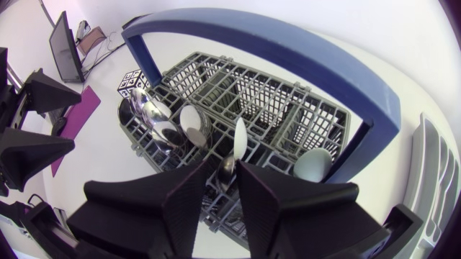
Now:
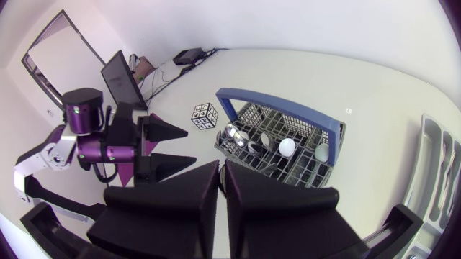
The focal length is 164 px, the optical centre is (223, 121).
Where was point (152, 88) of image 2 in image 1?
[95, 57]
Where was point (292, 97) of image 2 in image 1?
[255, 68]
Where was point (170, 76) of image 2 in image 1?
[115, 44]
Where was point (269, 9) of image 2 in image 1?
out of view
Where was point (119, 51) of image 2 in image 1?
[63, 13]
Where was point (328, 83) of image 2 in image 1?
hidden
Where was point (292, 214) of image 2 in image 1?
on the gripper
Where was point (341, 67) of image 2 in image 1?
hidden
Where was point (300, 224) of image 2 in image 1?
on the gripper
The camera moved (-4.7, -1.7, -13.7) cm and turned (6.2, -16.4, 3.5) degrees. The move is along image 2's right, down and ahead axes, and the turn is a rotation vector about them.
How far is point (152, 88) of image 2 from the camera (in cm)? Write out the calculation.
Match in image 1: (95, 57)
Lens distortion: too large to triangulate
Estimated depth ≈ 107.9 cm
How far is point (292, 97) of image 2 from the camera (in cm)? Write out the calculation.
Match in image 1: (255, 68)
Lens distortion: too large to triangulate
Estimated depth ≈ 46.6 cm
